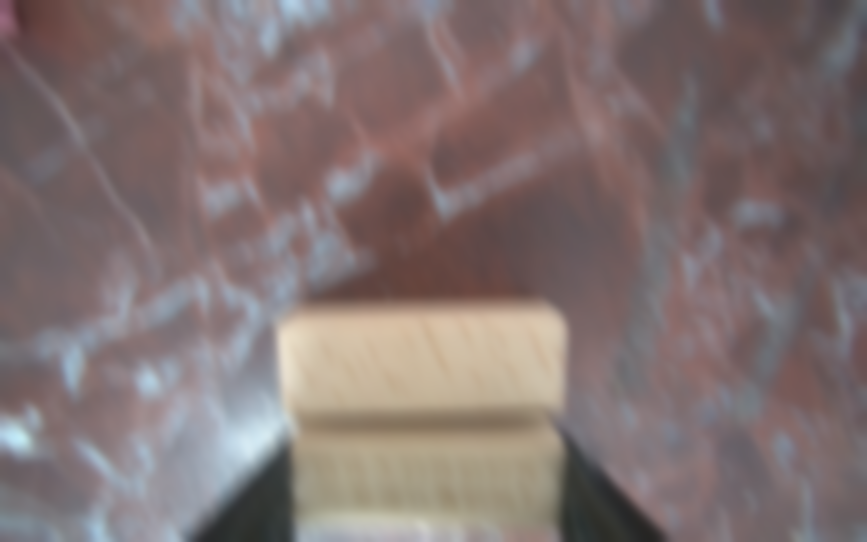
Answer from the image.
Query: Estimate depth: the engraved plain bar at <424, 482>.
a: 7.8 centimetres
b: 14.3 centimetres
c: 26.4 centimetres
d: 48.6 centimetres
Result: a
